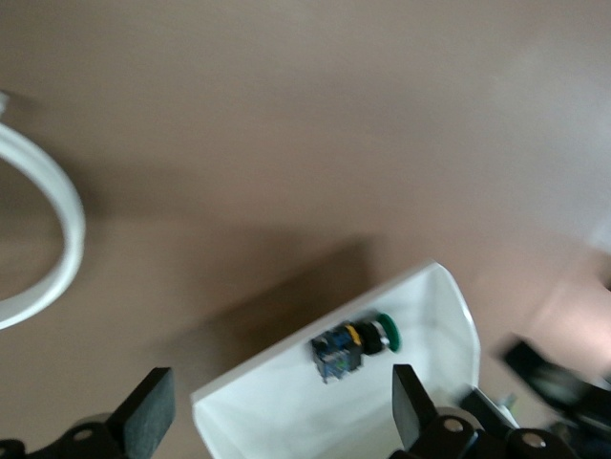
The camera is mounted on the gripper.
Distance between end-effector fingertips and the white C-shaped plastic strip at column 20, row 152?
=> ~8.3 in
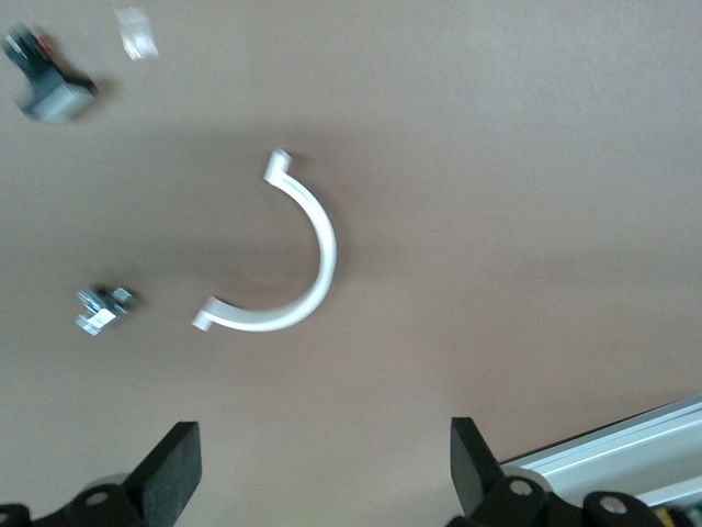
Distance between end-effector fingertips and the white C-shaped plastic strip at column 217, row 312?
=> ~11.6 in
